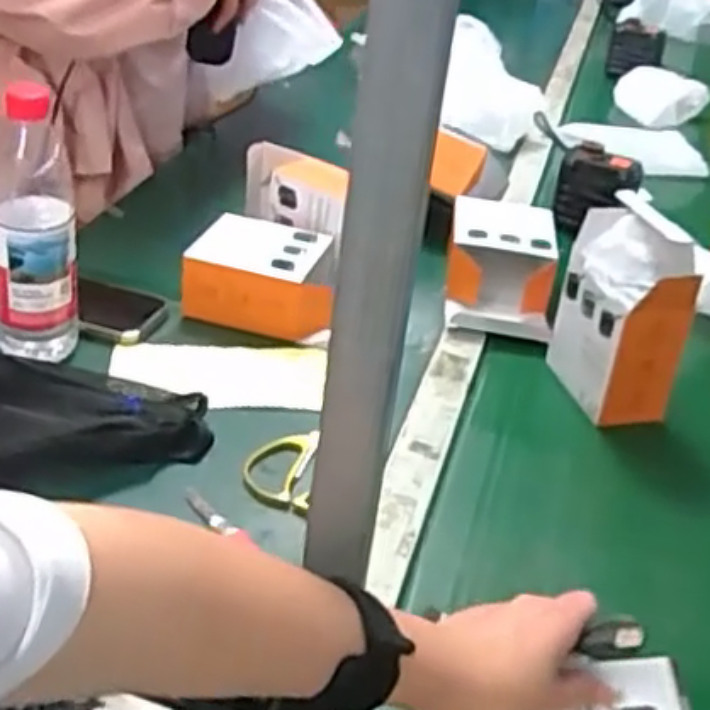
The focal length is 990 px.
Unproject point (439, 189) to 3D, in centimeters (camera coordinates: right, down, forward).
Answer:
(9.0, -17.9, 105.1)

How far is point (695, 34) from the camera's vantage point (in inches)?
82.61

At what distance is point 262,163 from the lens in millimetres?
1008

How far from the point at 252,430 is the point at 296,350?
121 mm

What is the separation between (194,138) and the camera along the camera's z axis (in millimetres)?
1309

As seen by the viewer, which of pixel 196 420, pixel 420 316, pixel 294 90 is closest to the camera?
pixel 196 420

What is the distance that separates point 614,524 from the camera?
73.1 cm

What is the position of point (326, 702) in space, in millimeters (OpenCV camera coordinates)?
(-12, 145, 429)

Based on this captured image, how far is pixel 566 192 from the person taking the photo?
1124 mm

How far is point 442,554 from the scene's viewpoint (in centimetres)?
68.9

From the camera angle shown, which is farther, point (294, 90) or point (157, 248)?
point (294, 90)

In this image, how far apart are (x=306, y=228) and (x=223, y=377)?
17.5 centimetres

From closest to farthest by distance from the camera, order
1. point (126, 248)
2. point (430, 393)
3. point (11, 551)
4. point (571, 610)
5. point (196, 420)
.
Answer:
point (11, 551) → point (571, 610) → point (196, 420) → point (430, 393) → point (126, 248)

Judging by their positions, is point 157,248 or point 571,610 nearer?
point 571,610

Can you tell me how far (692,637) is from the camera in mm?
647

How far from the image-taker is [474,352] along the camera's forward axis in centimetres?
89.8

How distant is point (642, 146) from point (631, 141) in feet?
0.058

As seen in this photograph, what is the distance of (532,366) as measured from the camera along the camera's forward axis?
0.889 m

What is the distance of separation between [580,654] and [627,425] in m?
0.333

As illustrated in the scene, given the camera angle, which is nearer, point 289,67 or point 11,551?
point 11,551

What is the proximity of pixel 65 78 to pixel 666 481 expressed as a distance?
73.5cm

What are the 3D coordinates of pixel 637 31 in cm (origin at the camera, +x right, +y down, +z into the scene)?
(51.2, -58.6, 175.4)

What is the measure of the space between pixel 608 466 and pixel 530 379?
119mm
